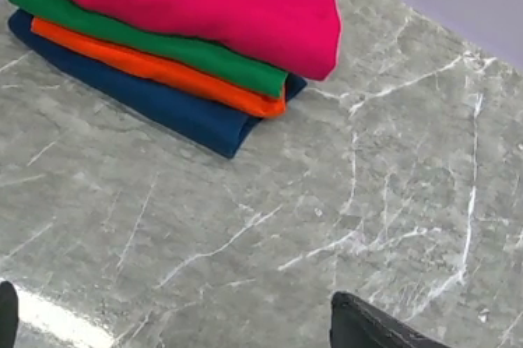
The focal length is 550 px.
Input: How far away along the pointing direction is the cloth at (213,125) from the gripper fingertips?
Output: 11 in forward.
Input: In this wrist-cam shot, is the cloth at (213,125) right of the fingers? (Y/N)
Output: Y
